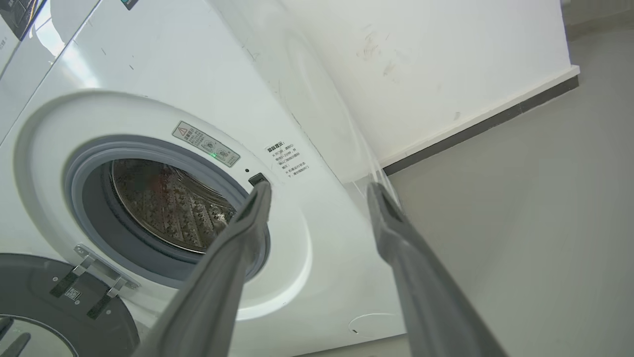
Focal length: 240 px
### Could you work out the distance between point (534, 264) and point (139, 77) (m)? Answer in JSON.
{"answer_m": 0.734}

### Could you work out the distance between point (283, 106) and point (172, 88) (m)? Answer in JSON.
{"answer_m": 0.118}

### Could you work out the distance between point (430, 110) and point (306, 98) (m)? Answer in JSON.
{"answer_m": 0.653}

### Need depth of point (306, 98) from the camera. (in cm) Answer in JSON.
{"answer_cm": 34.6}

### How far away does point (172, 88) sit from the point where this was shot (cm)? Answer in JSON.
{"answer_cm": 25.1}

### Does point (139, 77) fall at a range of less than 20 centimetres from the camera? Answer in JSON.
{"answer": false}

